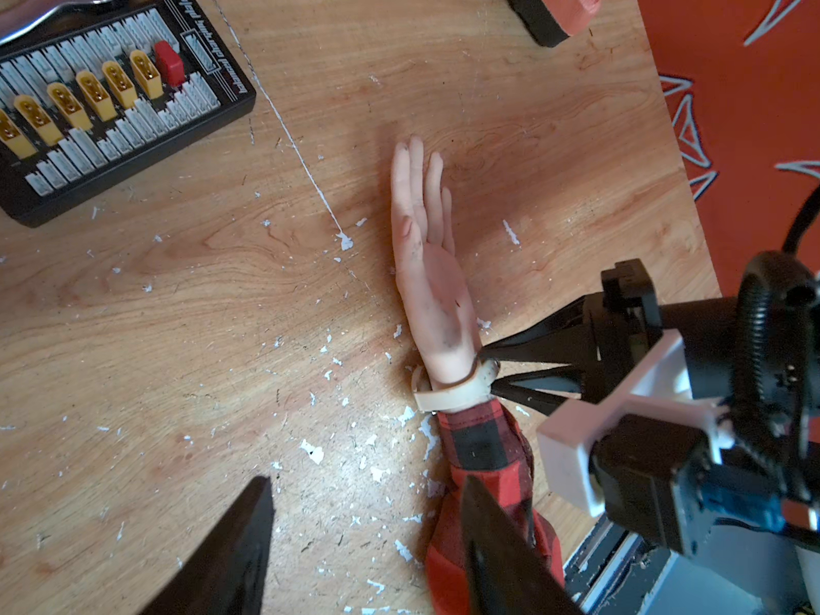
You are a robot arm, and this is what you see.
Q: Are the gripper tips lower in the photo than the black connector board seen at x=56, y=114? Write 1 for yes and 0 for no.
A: 1
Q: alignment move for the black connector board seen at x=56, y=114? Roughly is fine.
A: left: 156 mm; up: 87 mm
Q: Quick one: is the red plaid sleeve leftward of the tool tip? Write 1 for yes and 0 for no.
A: 0
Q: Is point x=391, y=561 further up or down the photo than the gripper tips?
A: down
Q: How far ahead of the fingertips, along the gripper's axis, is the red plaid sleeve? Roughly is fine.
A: 117 mm
